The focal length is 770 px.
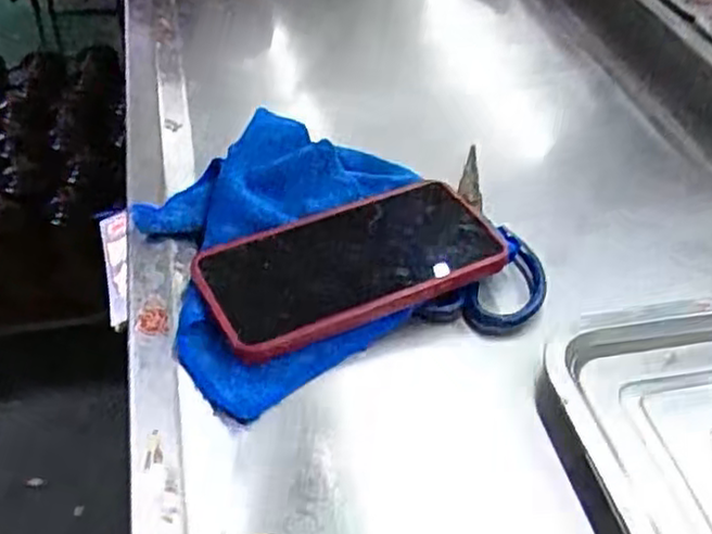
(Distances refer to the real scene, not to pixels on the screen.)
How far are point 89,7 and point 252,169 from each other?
1.83 m

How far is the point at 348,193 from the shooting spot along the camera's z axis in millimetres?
480

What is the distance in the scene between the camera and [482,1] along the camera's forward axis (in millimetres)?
1003

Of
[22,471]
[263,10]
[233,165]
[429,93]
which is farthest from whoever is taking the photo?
[429,93]

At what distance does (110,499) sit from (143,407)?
805 mm

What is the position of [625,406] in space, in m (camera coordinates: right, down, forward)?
(0.139, 0.072, 0.398)

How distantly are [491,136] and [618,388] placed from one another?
95.6cm

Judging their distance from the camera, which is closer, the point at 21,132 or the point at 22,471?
the point at 22,471

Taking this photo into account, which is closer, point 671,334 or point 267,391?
point 267,391

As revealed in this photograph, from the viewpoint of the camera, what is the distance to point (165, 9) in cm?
69.1

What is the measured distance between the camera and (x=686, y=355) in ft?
1.39

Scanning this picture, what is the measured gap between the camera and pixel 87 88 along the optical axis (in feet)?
4.42

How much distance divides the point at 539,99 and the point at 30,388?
2.932 feet

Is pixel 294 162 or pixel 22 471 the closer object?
pixel 294 162

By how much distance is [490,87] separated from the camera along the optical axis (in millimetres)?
1203

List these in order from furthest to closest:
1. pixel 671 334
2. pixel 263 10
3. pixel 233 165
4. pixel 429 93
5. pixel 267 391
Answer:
1. pixel 429 93
2. pixel 263 10
3. pixel 233 165
4. pixel 671 334
5. pixel 267 391

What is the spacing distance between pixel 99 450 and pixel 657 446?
0.91 m

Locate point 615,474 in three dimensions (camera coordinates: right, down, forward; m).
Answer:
(0.123, 0.098, 0.365)

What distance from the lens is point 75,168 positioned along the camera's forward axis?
48.82 inches

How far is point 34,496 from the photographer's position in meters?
1.09

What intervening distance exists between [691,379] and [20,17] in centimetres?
178.4

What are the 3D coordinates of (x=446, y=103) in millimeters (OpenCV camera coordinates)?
(149, -269, 1267)

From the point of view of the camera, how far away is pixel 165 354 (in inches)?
15.08
